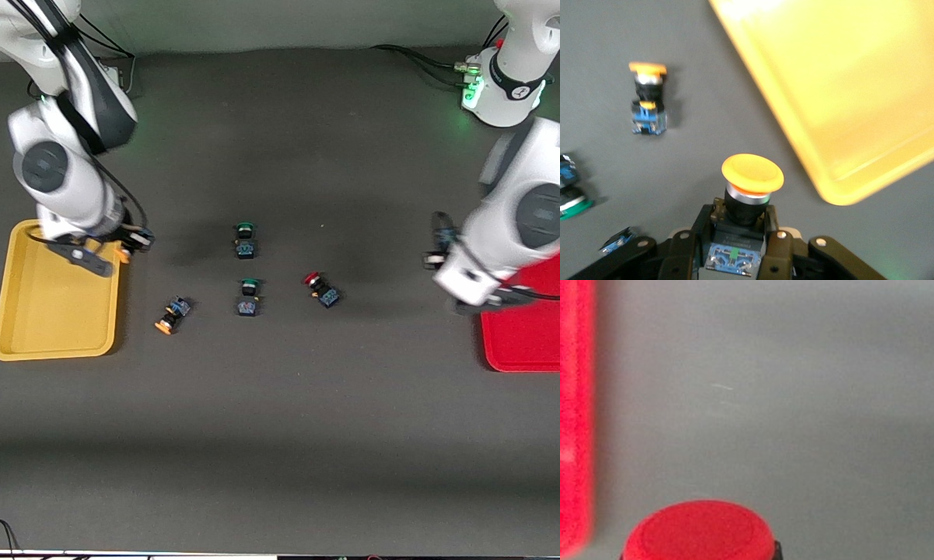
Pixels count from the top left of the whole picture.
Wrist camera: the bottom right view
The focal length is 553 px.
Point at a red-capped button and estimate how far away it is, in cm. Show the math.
Pixel: (700, 550)
Edge pixels: (623, 553), (774, 553)
Apparent size = 774 − 623 = 151 px
True size ≈ 3.8 cm
Depth = focal length × true size / apparent size = 553 × 3.8 / 151 = 13.9 cm
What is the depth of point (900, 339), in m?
0.35
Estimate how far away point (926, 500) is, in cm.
39.5
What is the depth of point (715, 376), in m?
0.36
